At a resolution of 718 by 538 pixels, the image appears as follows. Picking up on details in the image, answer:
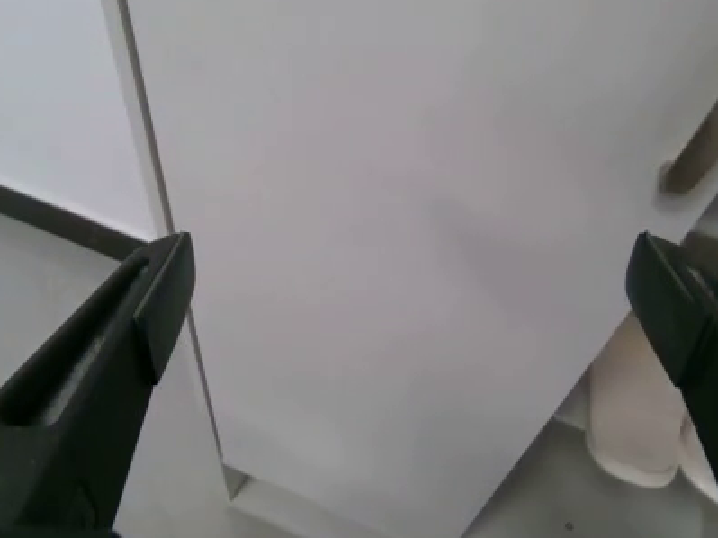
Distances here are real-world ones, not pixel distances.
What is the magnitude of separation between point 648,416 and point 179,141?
41.7 centimetres

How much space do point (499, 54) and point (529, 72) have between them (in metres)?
0.014

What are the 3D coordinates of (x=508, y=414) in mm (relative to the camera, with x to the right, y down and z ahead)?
(101, 99, 392)

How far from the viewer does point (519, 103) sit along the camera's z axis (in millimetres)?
241

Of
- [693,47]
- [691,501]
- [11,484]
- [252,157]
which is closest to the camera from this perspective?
[11,484]

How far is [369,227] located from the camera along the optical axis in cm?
31.7

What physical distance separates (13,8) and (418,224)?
67.0 centimetres

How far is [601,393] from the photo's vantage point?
48.7 centimetres

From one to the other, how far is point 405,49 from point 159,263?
168 mm

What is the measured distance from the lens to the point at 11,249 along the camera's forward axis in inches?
38.42

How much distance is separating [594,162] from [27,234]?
994 millimetres

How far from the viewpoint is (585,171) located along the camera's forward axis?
25.0cm

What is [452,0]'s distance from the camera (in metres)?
0.222

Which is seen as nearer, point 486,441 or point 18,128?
point 486,441

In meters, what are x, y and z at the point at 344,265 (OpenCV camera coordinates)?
(-0.009, -0.002, 0.346)

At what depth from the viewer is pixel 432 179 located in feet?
0.924

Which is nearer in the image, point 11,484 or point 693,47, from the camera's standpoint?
point 11,484

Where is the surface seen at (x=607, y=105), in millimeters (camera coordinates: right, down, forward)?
(98, -65, 228)

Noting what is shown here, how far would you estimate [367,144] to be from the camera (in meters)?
0.281

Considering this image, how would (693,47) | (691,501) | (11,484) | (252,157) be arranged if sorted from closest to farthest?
(11,484) → (693,47) → (252,157) → (691,501)

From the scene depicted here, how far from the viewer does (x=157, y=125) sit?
319 millimetres

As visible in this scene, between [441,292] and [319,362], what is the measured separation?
0.137 metres

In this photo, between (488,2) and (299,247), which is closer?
(488,2)
